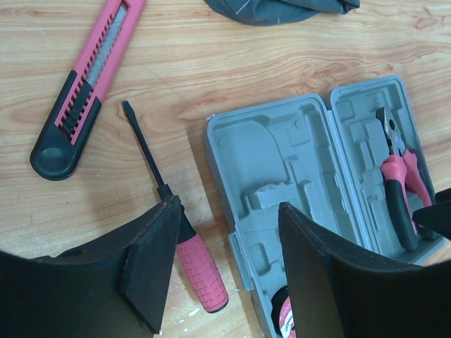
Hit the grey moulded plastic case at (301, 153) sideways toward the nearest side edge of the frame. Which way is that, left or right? Right
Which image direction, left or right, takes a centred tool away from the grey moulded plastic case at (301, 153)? Left
